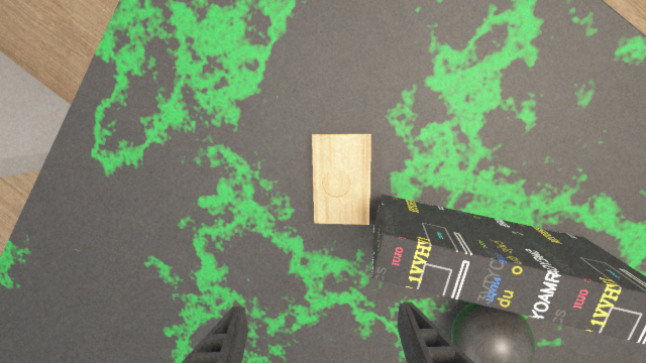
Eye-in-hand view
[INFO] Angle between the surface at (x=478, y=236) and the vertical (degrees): 0 degrees
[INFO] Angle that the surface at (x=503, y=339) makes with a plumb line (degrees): 55 degrees
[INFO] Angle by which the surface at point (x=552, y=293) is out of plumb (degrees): 90 degrees
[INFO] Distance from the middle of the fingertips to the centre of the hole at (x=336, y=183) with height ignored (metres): 0.02 meters
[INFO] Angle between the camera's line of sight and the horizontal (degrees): 76 degrees
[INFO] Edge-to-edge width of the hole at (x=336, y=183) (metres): 0.03 meters
